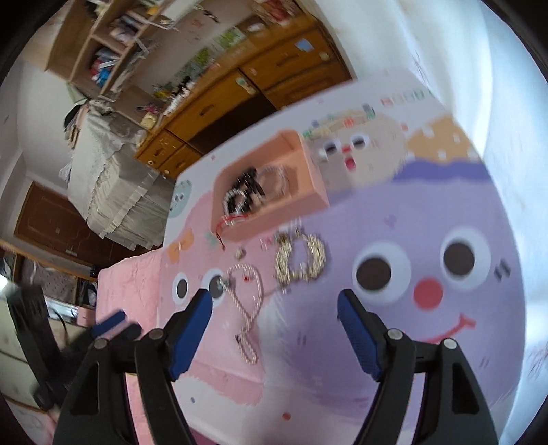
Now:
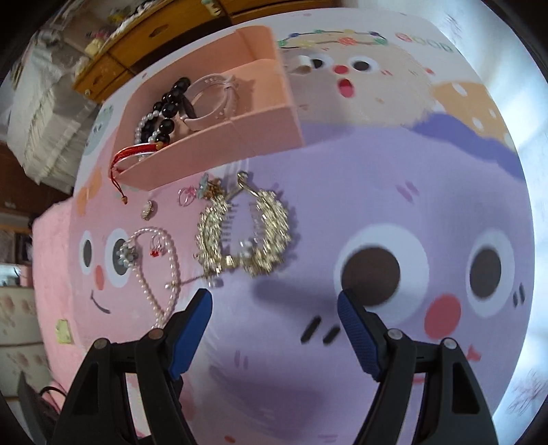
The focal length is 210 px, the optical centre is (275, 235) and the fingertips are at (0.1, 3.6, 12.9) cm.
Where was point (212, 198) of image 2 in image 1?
[282, 244]
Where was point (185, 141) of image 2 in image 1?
[266, 213]
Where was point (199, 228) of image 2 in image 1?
[275, 261]
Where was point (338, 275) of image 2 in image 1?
[354, 275]
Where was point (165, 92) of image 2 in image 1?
[238, 176]
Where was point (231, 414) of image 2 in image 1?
[290, 386]
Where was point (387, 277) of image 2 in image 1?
[383, 272]
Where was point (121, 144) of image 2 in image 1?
[217, 213]
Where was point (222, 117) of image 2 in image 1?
[282, 195]
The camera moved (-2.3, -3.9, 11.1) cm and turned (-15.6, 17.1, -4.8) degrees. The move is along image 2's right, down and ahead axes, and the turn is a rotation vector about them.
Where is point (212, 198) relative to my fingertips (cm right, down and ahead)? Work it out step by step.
In image 1: (282, 244)
Lens distortion: small
With the camera's turn undone = (282, 244) rotated by (15.6, -17.1, 4.8) degrees = (219, 183)
Parallax in y = 183 - 198 = -15 px
Pixels from centre = 183 - 235 = -52 px
Depth = (focal length × move down - pixels from centre × move ahead) / parallax = (210 × (-3.9) - (-52) × 11.1) / (-15) = (-819 - (-577.2)) / (-15) = -241.8 / (-15) = 16.1 cm
Right of the camera ≈ -5.1 cm
Down from the camera ≈ -3.0 cm
Offset = (right, down, depth) - fingertips = (-5.1, -3.0, 16.1) - (0.1, 3.6, 12.9) = (-5.2, -6.6, 3.2) cm
Is that point where the fingertips would close? no
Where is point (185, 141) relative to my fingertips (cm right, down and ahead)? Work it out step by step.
In image 1: (266, 213)
Lens distortion: too large to triangulate
Depth ≈ 11.8 cm
Right of the camera ≈ -5.9 cm
Down from the camera ≈ -6.2 cm
Offset = (right, down, depth) - fingertips = (-5.9, -6.2, 11.8) - (0.1, 3.6, 12.9) = (-6.0, -9.8, -1.1) cm
Is that point where the fingertips would close? no
